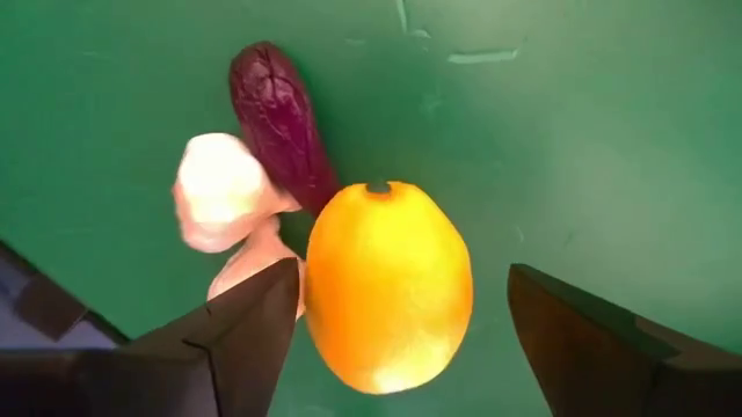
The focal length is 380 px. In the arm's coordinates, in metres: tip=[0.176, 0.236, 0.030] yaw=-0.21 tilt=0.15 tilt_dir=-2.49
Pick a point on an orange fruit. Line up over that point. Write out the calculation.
Orange fruit: pixel (390, 287)
Spot straight below the gripper: (408, 272)
Offset right in the picture ~ -0.004 m
Offset up in the picture ~ 0.014 m (as if seen from straight overhead; perspective puts the point's pixel below the landing spot)
Picture right, in the arm's axes = (cos(yaw), sin(yaw)) = (cos(-0.21), sin(-0.21)) = (0.978, -0.208)
Picture up, in the arm's axes = (-sin(yaw), cos(yaw)) = (0.208, 0.978)
Move = offset right * picture right + offset up * picture up = -0.004 * (0.978, -0.208) + 0.014 * (0.208, 0.978) = (-0.001, 0.015) m
Goal = tip + move = (0.176, 0.236) + (-0.001, 0.015) = (0.175, 0.251) m
Length of the move = sqrt((-0.001)**2 + 0.015**2) = 0.015 m
Lined up before the move (within 0.02 m)? 0.015 < 0.02, so yes
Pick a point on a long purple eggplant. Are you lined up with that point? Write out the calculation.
Long purple eggplant: pixel (271, 103)
Spot straight below the gripper: (408, 272)
Offset right in the picture ~ -0.037 m
Offset up in the picture ~ 0.046 m
Picture right, in the arm's axes = (cos(yaw), sin(yaw)) = (cos(-0.21), sin(-0.21)) = (0.978, -0.208)
Picture up, in the arm's axes = (-sin(yaw), cos(yaw)) = (0.208, 0.978)
Move = offset right * picture right + offset up * picture up = -0.037 * (0.978, -0.208) + 0.046 * (0.208, 0.978) = (-0.027, 0.053) m
Goal = tip + move = (0.176, 0.236) + (-0.027, 0.053) = (0.149, 0.289) m
Length of the move = sqrt((-0.027)**2 + 0.053**2) = 0.059 m
Lined up (within 0.02 m)? 0.059 >= 0.02, so no
